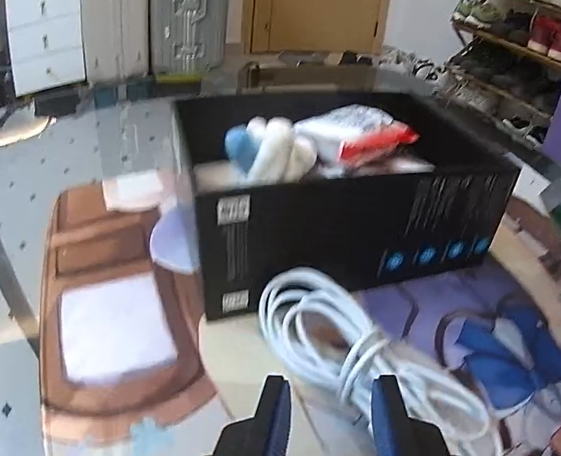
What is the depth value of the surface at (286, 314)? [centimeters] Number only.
19.4
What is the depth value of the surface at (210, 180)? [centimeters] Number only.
25.2
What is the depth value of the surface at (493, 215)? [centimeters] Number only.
22.4
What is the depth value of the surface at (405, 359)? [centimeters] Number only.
19.0
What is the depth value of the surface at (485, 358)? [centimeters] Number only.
19.0
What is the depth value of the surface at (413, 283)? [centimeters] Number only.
23.4
